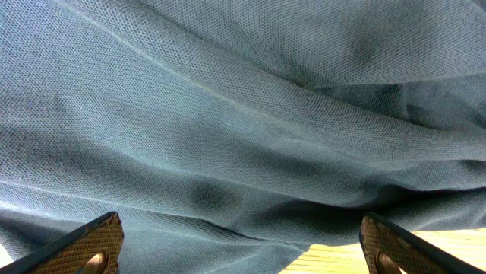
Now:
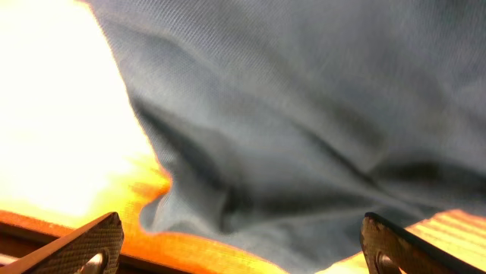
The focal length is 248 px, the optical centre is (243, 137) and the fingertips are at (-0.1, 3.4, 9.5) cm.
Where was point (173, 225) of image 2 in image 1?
out of view
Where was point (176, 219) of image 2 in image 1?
out of view
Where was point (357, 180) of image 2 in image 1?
[223, 234]
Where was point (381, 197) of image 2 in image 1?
[256, 242]
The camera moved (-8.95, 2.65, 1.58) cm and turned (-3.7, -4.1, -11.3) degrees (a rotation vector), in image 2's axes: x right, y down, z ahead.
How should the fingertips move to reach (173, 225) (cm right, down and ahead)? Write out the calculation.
Same point in image 1: out of view, so can't triangulate
Depth by eye ~ 17.7 cm
Right of the camera = (x - centre x) * depth / focal length = (173 - 243) * 17.7 / 248 = -5.0 cm
Down from the camera = (y - centre y) * depth / focal length = (225 - 137) * 17.7 / 248 = 6.3 cm
From the fingertips = (right, down, depth) - fingertips = (-5.0, 6.3, 17.7) - (-0.1, 3.4, 9.5) = (-4.9, 2.9, 8.2) cm
Is that point where the fingertips would close? no
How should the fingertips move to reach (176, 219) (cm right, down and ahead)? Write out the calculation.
Same point in image 1: out of view, so can't triangulate
Depth by eye ~ 17.0 cm
Right of the camera = (x - centre x) * depth / focal length = (176 - 243) * 17.0 / 248 = -4.6 cm
Down from the camera = (y - centre y) * depth / focal length = (219 - 137) * 17.0 / 248 = 5.6 cm
From the fingertips = (right, down, depth) - fingertips = (-4.6, 5.6, 17.0) - (-0.1, 3.4, 9.5) = (-4.5, 2.2, 7.5) cm
Is that point where the fingertips would close? no
